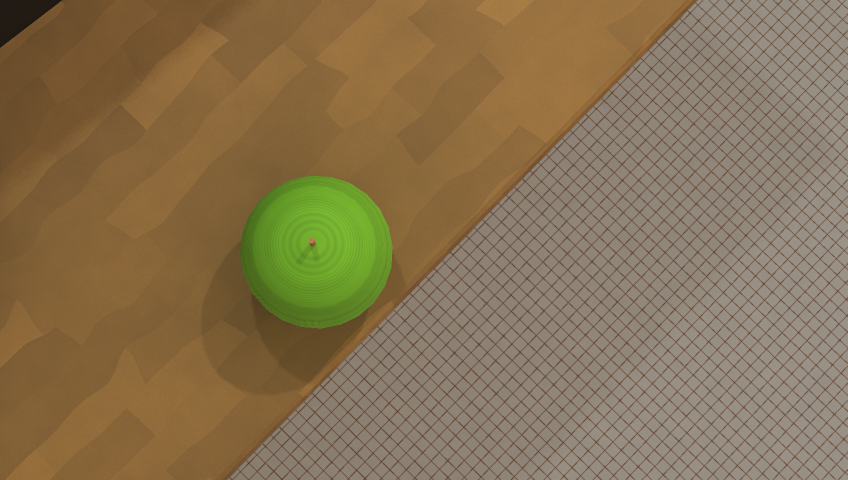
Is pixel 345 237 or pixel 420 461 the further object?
pixel 420 461

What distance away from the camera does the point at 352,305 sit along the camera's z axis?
75.7cm

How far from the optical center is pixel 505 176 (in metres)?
0.810

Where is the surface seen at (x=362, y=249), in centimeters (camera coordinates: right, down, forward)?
(-2.6, 0.4, 75.0)

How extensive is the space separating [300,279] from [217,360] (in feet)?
0.250

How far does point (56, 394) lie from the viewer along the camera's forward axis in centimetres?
79.6

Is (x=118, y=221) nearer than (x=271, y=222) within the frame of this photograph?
No

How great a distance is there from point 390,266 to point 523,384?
95.2 centimetres

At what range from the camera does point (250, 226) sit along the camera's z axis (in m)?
0.761

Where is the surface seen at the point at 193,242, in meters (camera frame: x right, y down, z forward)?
(-0.103, 0.001, 0.805)

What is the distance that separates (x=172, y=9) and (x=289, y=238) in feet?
0.457

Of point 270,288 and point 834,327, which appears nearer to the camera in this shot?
point 270,288

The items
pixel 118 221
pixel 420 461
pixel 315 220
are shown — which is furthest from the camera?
pixel 420 461

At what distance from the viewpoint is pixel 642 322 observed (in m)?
1.715

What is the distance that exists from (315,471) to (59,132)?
0.926 m

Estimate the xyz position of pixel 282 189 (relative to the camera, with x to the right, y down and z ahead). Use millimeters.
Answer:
(-60, -21, 762)

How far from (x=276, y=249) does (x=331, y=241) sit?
2.3 cm

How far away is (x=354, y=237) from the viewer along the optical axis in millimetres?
749

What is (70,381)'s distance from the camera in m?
0.797

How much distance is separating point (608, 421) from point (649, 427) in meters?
0.039

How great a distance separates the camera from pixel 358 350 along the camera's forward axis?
170.9cm

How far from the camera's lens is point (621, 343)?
1.712 m

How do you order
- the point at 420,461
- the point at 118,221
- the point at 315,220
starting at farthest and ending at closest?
the point at 420,461 > the point at 118,221 > the point at 315,220
